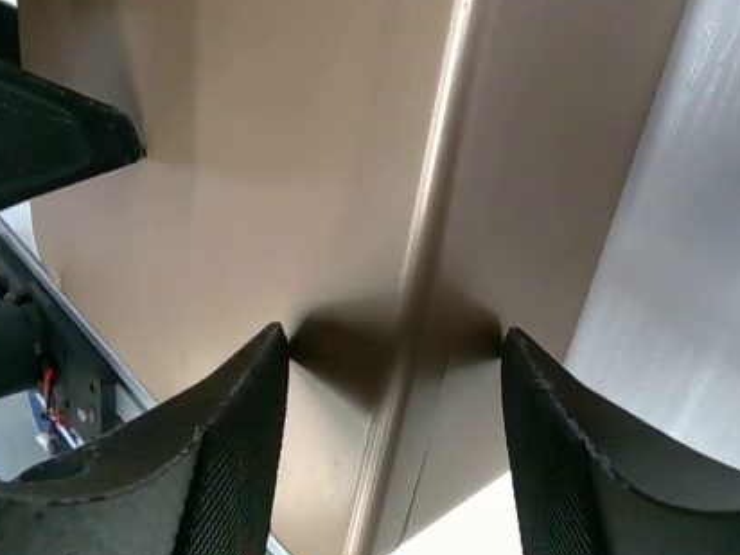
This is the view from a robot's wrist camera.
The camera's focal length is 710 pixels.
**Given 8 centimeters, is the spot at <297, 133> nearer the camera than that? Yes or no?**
No

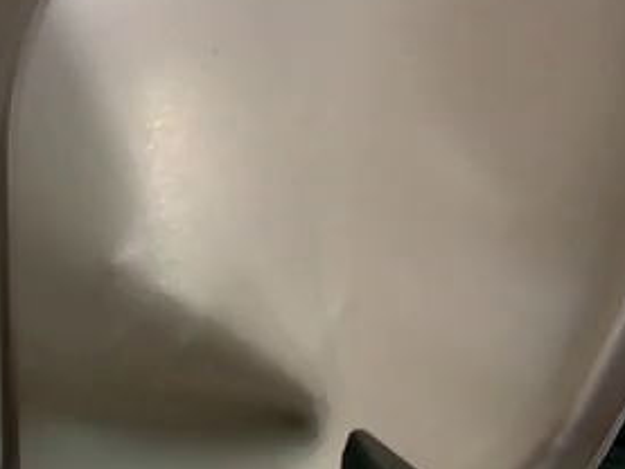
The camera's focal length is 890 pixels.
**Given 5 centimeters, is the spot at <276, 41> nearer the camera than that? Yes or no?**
No

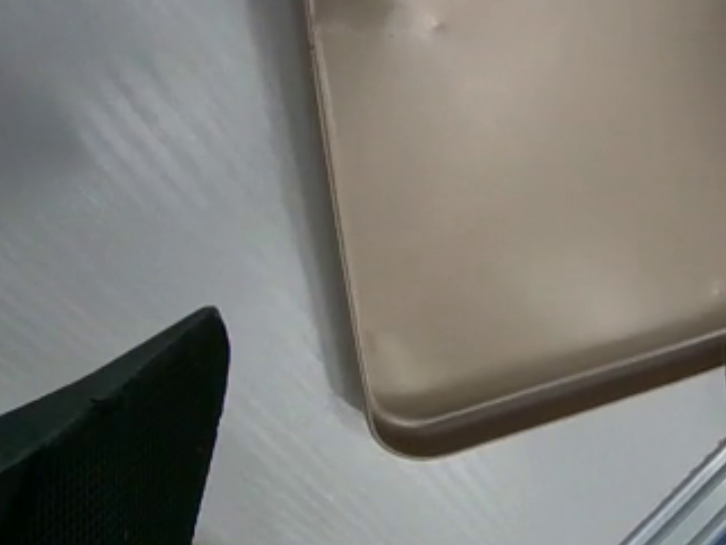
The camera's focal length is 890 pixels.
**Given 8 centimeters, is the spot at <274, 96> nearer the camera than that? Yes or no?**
No

